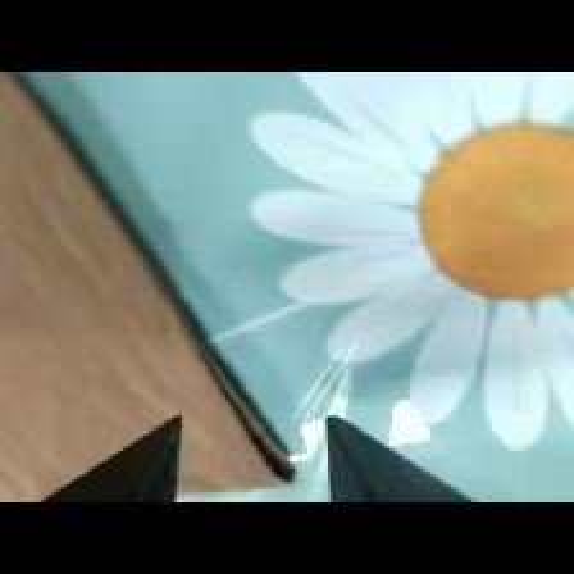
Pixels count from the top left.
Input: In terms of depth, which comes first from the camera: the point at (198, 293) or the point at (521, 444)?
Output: point at (521, 444)
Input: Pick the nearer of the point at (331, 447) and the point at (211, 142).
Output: point at (211, 142)
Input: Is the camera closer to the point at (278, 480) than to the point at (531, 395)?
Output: no
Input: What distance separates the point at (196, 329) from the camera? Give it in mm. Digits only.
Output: 205
